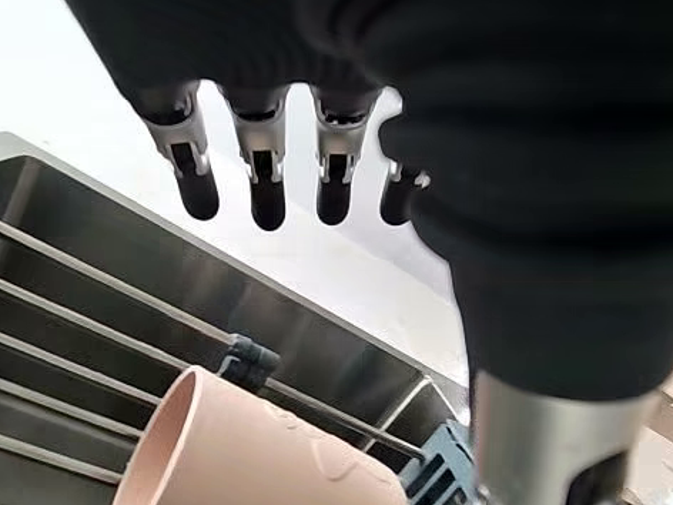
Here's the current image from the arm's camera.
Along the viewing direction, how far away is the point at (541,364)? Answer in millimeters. 61 mm
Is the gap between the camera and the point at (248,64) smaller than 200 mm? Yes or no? yes
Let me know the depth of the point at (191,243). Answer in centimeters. 34 cm
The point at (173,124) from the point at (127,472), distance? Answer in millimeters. 161 mm
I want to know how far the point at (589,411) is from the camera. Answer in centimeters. 6 cm
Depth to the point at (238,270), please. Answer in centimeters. 36 cm
